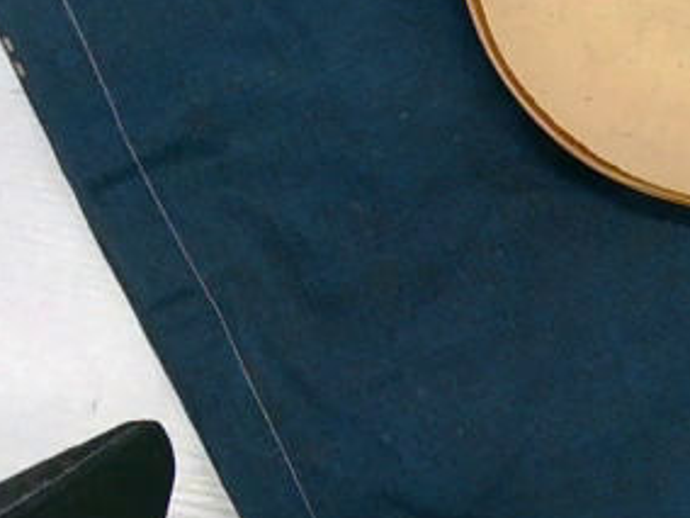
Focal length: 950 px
1. In this image, is the mat located at 450,297 over 21 cm away from the camera? Yes or no?
yes
2. How far into the scene is the spot at 482,164, counting from the camera in cm?
29.7
3. Measure the straight-line distance from the mat located at 450,297 to the spot at 88,120. (in cm)
12.1
4. Say the depth of the spot at 448,212. (in cm)
29.6
